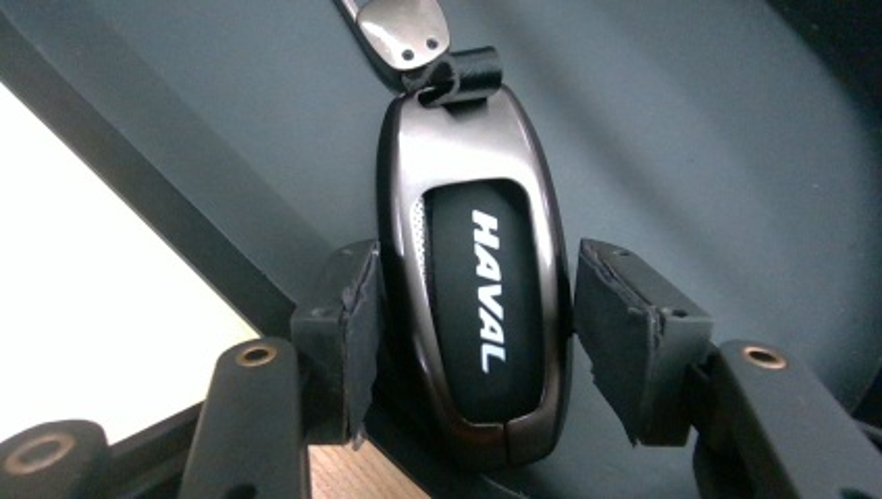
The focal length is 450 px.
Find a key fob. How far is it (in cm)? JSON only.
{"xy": [469, 219], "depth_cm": 8.7}
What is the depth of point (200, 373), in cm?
11.4
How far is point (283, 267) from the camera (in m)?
0.116
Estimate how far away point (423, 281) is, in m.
0.086
